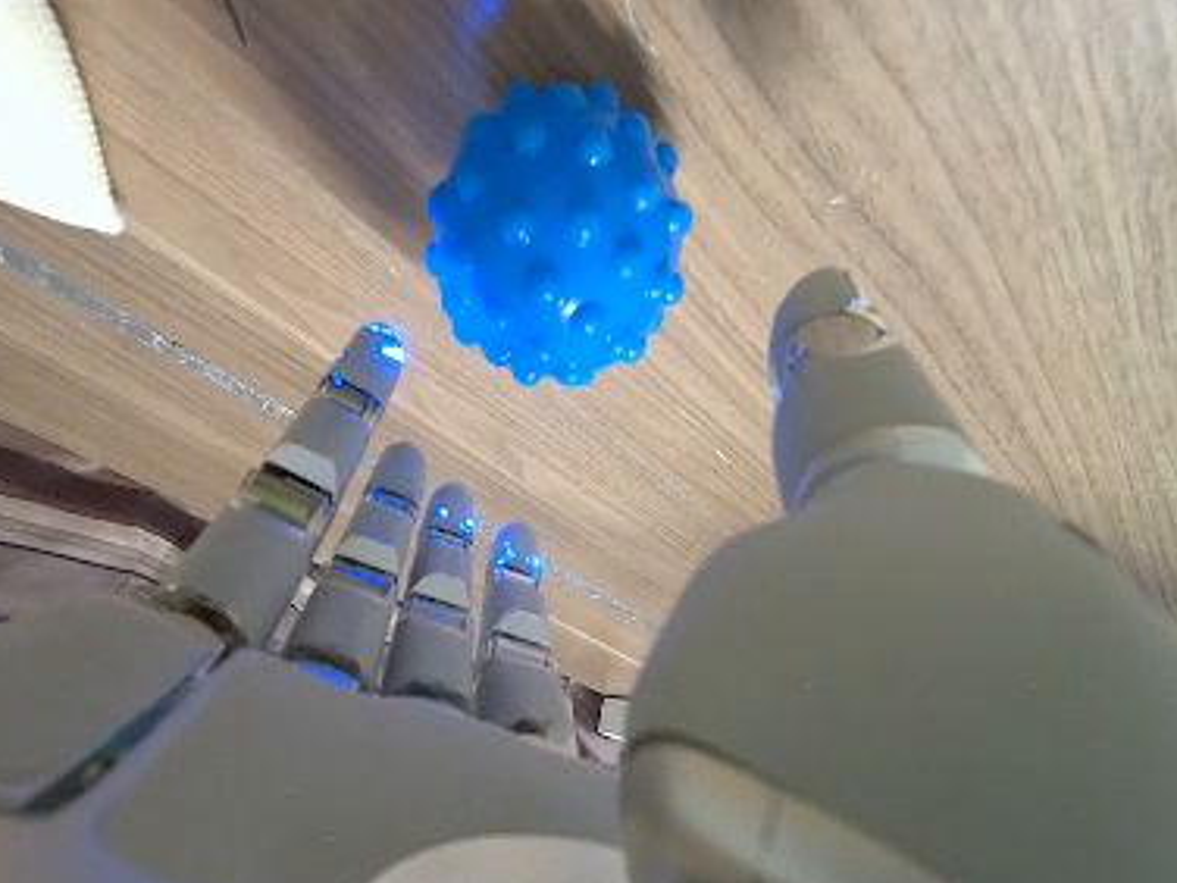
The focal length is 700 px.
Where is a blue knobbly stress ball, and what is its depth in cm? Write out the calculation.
Position in the image: (558, 214)
Edge pixels: (438, 227), (681, 240)
Size in pixels = √((681 - 438)² + (240 - 227)²) = 243 px
Real size ≈ 5.1 cm
Depth = focal length · real size / size in pixels = 700 · 5.1 / 243 = 14.7 cm
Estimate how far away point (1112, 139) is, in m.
0.144
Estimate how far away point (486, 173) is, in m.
0.140
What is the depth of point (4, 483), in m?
0.485
